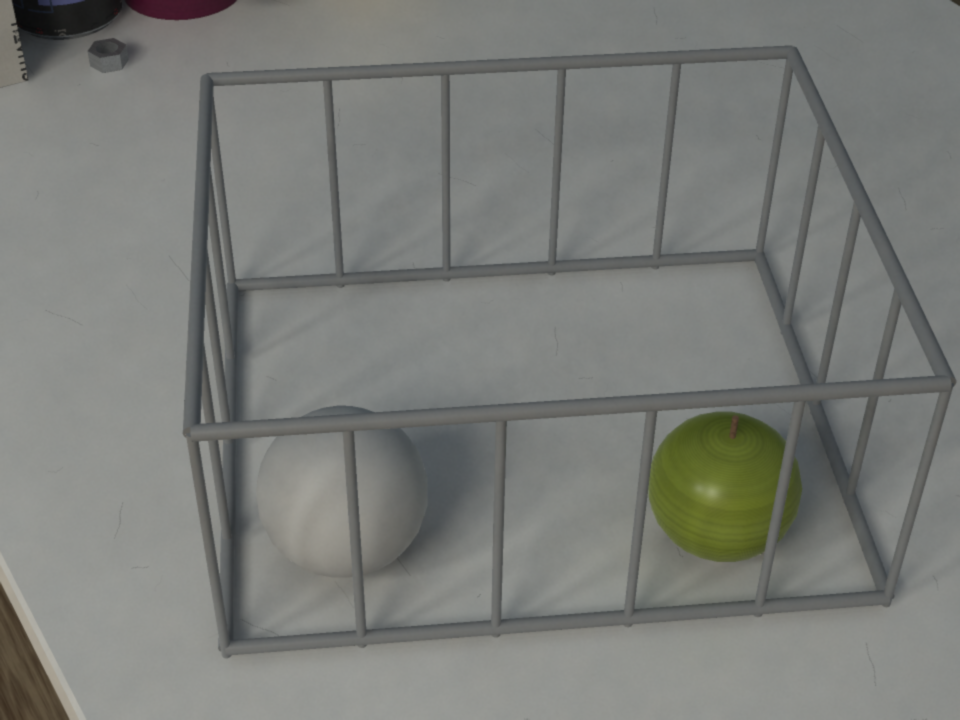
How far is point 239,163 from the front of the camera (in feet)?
2.745

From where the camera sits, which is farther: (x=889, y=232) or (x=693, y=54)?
(x=889, y=232)

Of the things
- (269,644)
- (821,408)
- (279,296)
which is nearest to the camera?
(269,644)

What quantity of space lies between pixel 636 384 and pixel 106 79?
1.236 ft

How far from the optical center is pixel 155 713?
0.580 meters

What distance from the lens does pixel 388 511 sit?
59.0cm

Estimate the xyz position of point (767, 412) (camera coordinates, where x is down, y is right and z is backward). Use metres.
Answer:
(0.023, 0.127, -0.700)

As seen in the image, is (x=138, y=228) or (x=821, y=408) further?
(x=138, y=228)

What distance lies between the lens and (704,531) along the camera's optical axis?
0.605 metres

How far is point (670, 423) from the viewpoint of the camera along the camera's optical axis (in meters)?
0.694

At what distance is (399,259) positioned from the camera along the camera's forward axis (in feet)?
2.552

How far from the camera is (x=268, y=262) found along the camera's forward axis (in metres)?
0.775

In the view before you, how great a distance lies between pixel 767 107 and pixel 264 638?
44.6 centimetres

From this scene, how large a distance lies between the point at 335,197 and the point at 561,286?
0.119 m

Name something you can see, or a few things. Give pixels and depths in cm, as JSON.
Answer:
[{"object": "nut", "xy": [108, 55], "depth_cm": 89.6}]

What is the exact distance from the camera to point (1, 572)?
2.105ft

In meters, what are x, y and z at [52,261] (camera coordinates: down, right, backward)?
(-0.048, -0.209, -0.774)

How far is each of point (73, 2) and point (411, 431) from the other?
1.253ft
